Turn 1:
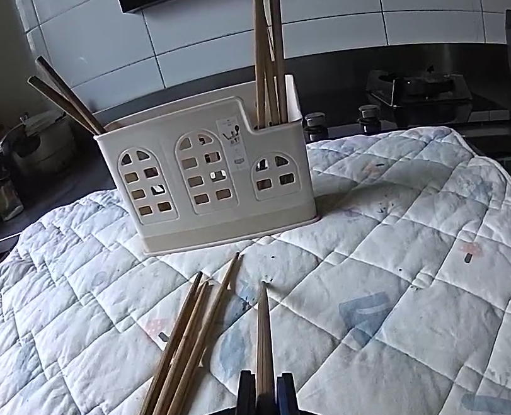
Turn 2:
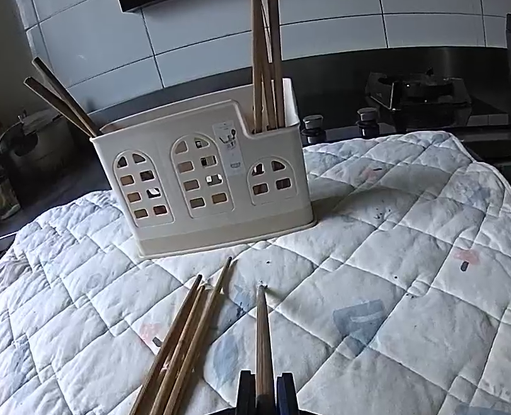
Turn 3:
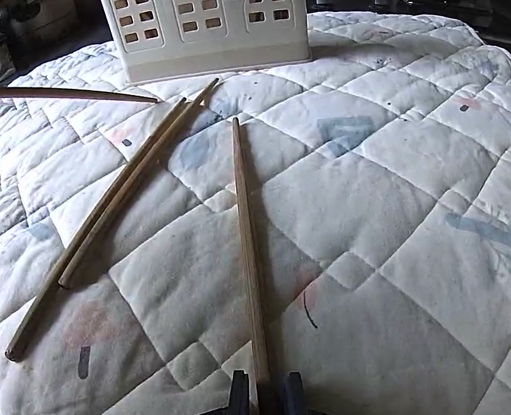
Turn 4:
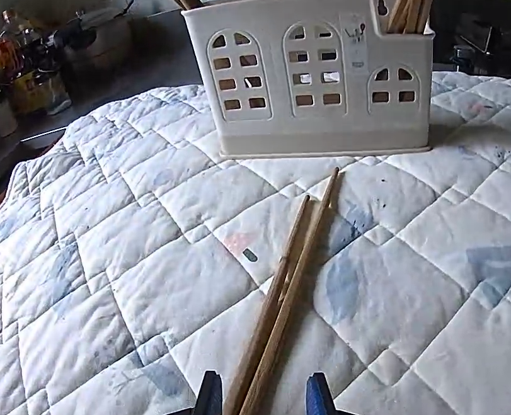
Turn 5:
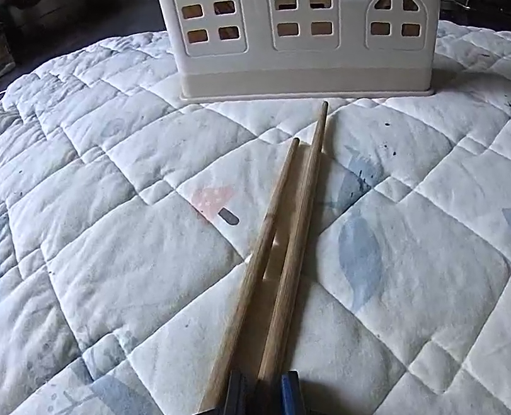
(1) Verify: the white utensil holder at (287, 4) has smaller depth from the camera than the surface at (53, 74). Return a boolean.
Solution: True
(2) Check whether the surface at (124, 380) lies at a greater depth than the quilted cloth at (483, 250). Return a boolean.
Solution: False
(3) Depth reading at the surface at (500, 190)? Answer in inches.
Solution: 7.2 inches, roughly.
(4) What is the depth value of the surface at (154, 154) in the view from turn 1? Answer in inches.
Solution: Close to 14.1 inches.
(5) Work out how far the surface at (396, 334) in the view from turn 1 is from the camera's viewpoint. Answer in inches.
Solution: 9.4 inches, roughly.
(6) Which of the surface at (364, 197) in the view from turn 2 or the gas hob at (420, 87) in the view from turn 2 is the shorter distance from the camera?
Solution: That would be the surface at (364, 197) in the view from turn 2.
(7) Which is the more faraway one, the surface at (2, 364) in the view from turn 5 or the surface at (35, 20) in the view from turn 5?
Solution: I'd go with the surface at (35, 20) in the view from turn 5.
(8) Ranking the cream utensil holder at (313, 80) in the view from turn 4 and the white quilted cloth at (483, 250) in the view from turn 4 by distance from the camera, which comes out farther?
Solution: The cream utensil holder, I'd say.
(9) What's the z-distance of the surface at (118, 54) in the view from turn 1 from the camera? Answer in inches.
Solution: It's 42.1 inches away.
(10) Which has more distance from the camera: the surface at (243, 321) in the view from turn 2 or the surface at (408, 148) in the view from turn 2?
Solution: The surface at (408, 148) in the view from turn 2, by depth.
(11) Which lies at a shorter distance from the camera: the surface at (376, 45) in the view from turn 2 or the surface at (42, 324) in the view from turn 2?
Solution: Going with the surface at (42, 324) in the view from turn 2.
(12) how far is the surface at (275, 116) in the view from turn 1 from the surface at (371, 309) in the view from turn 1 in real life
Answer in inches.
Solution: Looks like 7.2 inches.
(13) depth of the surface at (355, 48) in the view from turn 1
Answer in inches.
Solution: Maybe 41.3 inches.
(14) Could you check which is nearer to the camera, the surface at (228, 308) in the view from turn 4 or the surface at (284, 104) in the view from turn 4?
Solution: The surface at (228, 308) in the view from turn 4, it seems.
